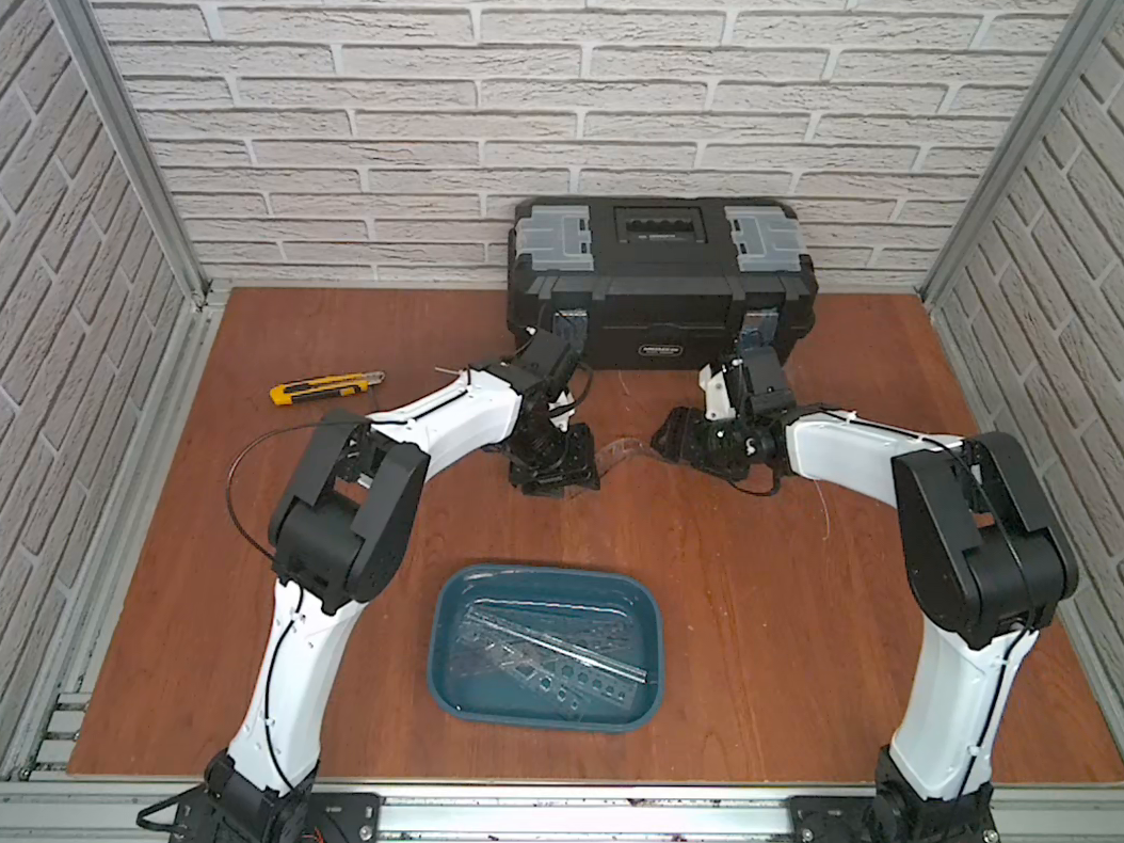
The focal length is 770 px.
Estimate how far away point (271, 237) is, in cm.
119.6
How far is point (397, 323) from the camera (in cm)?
118.6
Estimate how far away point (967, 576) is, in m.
0.524
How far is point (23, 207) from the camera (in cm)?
84.0
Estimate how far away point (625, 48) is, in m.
0.961
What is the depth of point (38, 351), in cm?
87.0
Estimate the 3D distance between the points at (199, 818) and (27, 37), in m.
0.840
